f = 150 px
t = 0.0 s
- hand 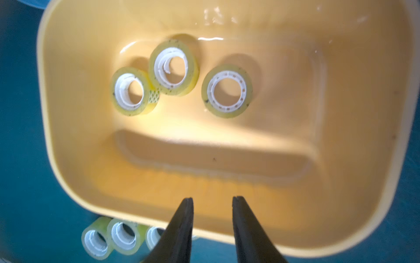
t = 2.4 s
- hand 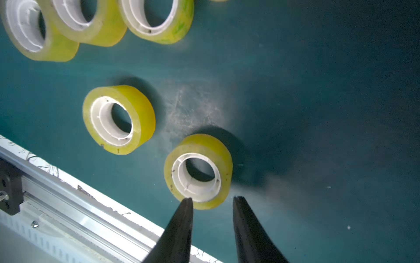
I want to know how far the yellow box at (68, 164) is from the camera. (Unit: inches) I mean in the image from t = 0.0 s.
4.9 in

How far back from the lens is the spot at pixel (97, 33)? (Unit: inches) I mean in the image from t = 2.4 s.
3.7 in

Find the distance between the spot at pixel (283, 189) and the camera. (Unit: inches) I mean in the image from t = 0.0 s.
5.6 in

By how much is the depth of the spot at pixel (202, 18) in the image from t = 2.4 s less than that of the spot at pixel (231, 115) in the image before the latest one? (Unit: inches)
1.7 in

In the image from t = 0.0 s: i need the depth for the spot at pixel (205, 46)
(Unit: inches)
5.8 in

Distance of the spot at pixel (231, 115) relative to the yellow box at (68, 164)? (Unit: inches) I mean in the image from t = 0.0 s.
5.8 in

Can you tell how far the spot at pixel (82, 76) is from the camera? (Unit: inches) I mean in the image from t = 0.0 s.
5.4 in

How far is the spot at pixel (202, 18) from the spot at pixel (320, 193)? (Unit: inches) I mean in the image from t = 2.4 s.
5.4 in

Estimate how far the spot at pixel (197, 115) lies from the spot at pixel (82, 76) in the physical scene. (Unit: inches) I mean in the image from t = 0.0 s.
4.4 in

